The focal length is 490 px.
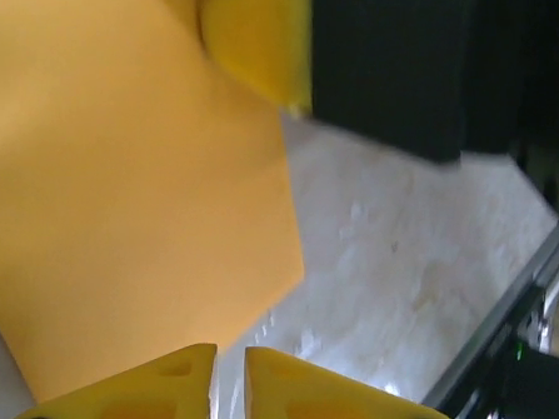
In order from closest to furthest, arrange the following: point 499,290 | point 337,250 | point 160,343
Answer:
1. point 160,343
2. point 337,250
3. point 499,290

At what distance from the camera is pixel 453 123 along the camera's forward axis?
0.11m

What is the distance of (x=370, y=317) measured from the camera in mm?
232

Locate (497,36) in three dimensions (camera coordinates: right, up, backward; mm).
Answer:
(45, 36, -105)

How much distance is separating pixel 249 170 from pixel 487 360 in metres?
0.29

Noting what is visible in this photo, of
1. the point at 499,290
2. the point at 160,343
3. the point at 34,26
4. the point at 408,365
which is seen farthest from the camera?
the point at 499,290

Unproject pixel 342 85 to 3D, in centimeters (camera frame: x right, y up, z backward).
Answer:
(1.3, 2.7, -10.8)

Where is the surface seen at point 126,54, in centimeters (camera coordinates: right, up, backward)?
(-3.6, 3.7, -11.2)

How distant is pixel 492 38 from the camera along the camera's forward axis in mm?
105

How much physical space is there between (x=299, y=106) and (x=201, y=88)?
1.33 inches

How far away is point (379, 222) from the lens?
222 millimetres

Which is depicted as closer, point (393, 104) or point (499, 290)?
point (393, 104)

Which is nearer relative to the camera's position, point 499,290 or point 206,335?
point 206,335

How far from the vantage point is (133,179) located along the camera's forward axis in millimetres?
120

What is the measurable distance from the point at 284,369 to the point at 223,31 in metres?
0.08

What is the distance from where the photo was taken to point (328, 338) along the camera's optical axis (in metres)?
0.21

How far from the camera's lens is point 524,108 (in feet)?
0.37

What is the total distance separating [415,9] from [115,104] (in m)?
0.07

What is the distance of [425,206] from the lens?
0.843ft

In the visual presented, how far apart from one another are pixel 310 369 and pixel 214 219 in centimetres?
7.0

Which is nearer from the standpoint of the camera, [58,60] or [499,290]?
[58,60]

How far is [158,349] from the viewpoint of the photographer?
0.14 m

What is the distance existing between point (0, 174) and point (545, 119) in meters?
0.12
